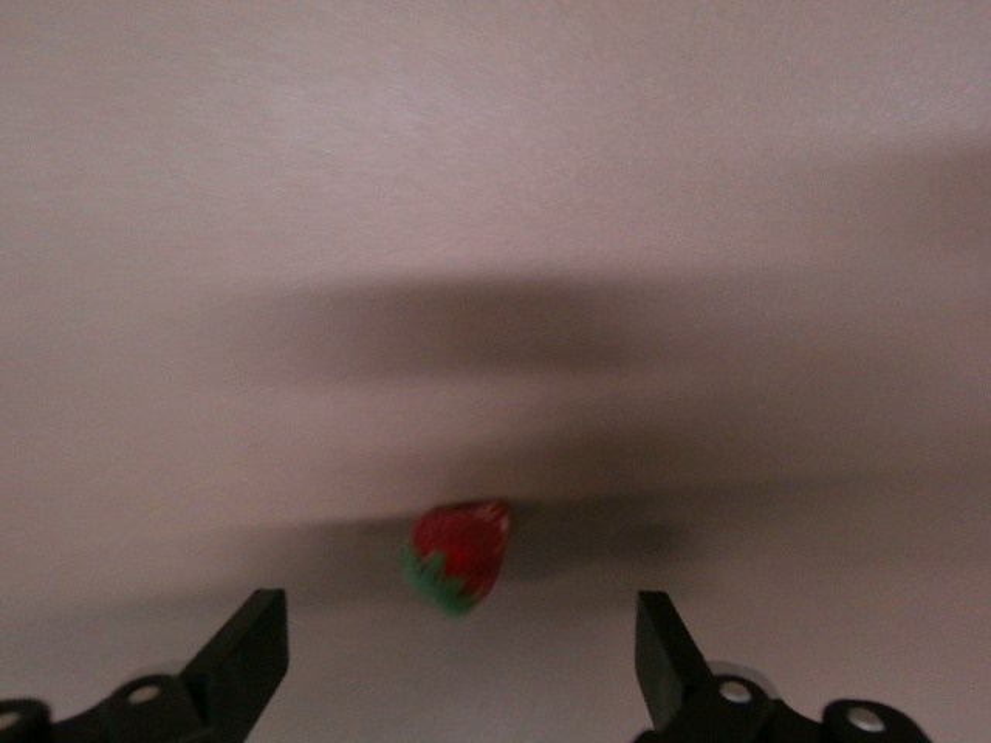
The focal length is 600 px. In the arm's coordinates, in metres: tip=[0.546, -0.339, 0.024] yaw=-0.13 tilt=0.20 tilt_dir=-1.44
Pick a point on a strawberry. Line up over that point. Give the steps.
Strawberry: pixel (456, 548)
Spot straight below the gripper: (462, 594)
Error right in the image ~ -0.002 m
Error up in the image ~ 0.012 m
Image right, in the arm's axes = (cos(yaw), sin(yaw)) = (cos(-0.13), sin(-0.13)) = (0.992, -0.130)
Image up, in the arm's axes = (-sin(yaw), cos(yaw)) = (0.130, 0.992)
Move = error right * image right + error up * image up = -0.002 * (0.992, -0.130) + 0.012 * (0.130, 0.992) = (0.000, 0.012) m
Goal = tip + move = (0.546, -0.339) + (0.000, 0.012) = (0.546, -0.327) m
Distance to move = sqrt(0.000**2 + 0.012**2) = 0.012 m
Lined up already (within 0.02 m)? 0.012 < 0.02, so yes
